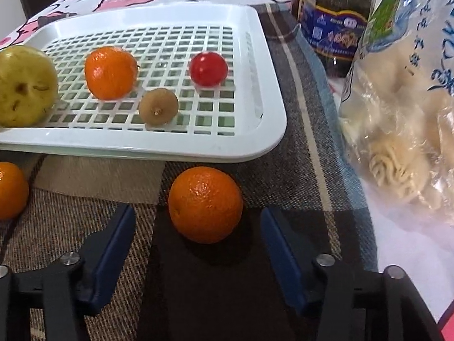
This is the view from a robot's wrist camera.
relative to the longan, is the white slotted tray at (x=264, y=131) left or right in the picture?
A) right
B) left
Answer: A
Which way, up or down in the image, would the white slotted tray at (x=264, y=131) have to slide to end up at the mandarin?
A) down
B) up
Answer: A
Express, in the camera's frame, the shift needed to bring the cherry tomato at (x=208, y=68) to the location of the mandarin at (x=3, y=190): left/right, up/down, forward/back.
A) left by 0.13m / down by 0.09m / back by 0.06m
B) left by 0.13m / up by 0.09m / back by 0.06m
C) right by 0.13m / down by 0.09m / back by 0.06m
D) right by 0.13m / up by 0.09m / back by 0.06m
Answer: A
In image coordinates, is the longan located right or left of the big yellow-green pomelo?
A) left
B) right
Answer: B
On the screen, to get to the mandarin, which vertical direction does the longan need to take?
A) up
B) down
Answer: B
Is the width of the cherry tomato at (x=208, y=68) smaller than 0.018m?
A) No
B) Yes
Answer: A
